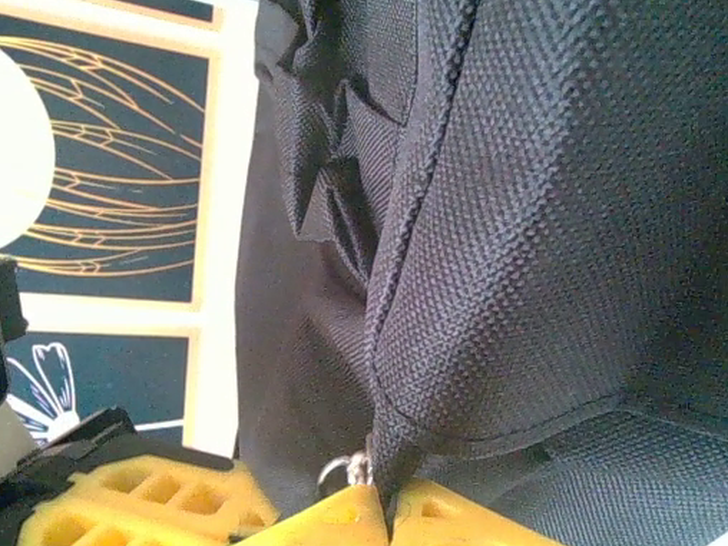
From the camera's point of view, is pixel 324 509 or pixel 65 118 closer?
pixel 324 509

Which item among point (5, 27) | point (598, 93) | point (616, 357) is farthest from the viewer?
point (5, 27)

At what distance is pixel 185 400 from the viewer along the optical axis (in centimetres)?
70.9

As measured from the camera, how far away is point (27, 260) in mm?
657

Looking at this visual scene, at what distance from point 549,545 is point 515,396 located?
23 millimetres

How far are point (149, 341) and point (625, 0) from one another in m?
0.71

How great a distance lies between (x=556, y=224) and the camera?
0.07 metres

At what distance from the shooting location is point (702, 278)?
0.09 meters

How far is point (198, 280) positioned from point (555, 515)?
0.65 meters

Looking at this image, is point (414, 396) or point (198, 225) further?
point (198, 225)

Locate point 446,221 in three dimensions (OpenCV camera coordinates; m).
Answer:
(0.011, -0.007, 0.077)

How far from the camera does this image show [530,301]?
7.7cm

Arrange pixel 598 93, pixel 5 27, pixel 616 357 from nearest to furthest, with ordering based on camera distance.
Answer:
pixel 598 93, pixel 616 357, pixel 5 27

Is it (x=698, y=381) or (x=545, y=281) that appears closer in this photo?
(x=545, y=281)

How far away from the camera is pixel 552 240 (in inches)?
2.87

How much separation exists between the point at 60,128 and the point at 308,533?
2.363 ft

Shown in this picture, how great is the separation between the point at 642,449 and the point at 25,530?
0.13 metres

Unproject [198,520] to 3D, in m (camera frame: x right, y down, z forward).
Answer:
(-0.037, 0.055, 0.123)

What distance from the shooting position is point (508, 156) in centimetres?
7.2

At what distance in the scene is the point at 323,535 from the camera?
7.1 cm

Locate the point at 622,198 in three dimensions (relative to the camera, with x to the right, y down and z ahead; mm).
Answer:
(34, -10, 74)

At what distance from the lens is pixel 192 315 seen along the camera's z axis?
2.342 ft

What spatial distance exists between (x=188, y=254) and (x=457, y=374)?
67.7 cm
